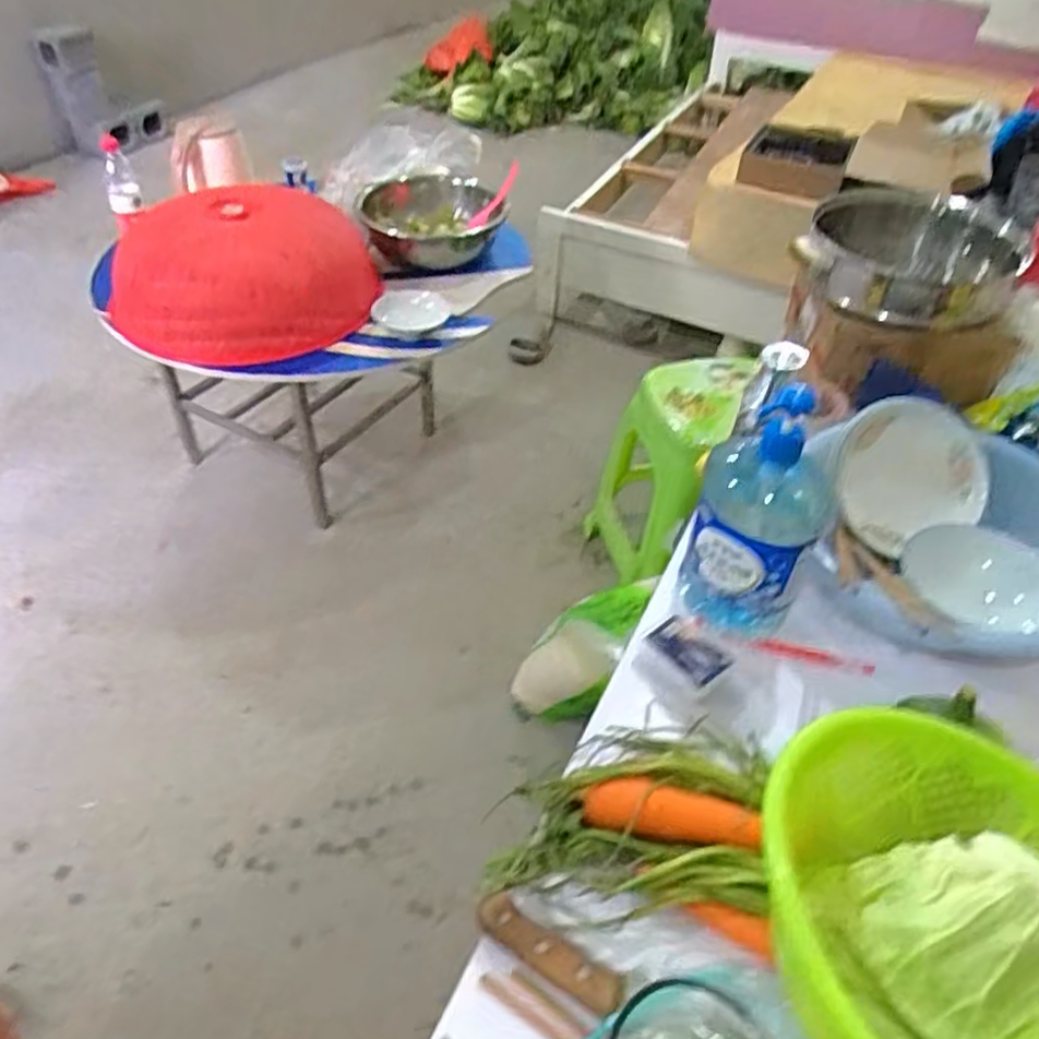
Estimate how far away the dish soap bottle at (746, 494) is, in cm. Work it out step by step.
Opposite edges: (796, 383), (733, 634)
True size ≈ 24.8 cm
Size in the image = √((796 − 733)² + (634 − 383)²) = 259 px
Focal length ≈ 790 px
Distance = focal length × true size ÷ size in the image = 790 × 24.8 ÷ 259 = 75.6 cm
